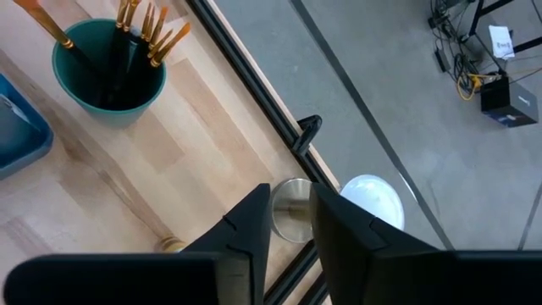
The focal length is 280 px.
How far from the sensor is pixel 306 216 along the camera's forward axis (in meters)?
0.40

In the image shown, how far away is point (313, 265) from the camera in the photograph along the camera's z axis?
435mm

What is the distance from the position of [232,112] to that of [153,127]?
0.375 ft

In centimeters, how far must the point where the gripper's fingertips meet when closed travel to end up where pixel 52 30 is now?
22.7

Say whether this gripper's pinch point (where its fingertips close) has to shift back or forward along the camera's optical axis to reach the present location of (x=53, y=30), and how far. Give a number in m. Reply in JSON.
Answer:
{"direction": "forward", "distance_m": 0.097}

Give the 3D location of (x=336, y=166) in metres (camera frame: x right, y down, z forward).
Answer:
(0.384, 0.093, 1.590)

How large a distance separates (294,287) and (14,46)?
461 millimetres

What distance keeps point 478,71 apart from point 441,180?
123.5cm

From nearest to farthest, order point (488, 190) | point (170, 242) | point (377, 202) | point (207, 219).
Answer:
point (377, 202) < point (170, 242) < point (207, 219) < point (488, 190)

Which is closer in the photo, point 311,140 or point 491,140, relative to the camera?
point 311,140

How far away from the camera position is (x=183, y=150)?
375mm

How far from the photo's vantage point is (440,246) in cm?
191.6

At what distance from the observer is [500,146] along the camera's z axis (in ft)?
8.28

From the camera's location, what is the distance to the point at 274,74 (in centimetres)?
148.4

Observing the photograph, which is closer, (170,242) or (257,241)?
(257,241)

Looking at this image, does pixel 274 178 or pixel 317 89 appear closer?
pixel 274 178

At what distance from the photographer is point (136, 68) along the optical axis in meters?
0.27

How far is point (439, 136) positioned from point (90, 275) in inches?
96.97

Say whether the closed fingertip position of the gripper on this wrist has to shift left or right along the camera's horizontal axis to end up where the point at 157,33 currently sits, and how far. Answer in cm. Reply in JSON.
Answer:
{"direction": "left", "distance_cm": 11.1}

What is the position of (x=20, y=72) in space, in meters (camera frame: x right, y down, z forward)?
(-0.277, -0.086, 0.304)

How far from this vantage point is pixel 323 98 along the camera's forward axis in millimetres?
1623

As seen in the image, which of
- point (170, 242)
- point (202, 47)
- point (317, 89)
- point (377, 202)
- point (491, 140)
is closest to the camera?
point (377, 202)

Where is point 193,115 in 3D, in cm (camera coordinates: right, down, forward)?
(-10.8, -4.9, 38.9)

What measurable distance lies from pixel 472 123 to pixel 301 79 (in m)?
1.77

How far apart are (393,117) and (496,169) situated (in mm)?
1338

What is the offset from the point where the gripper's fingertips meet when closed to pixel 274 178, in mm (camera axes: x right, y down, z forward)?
(-3, 25, 325)

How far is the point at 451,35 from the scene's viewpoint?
2.37 metres
